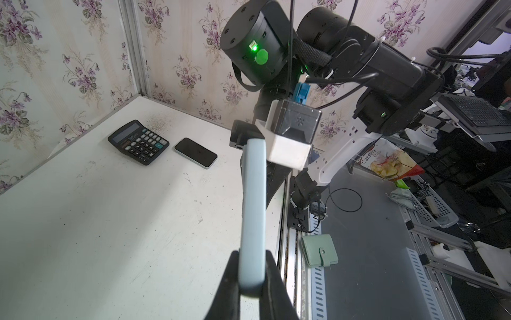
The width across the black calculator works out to 15 centimeters.
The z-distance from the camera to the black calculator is 60 centimeters.
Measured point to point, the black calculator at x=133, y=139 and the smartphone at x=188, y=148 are 18 centimeters apart.
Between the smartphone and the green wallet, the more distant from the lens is the smartphone.
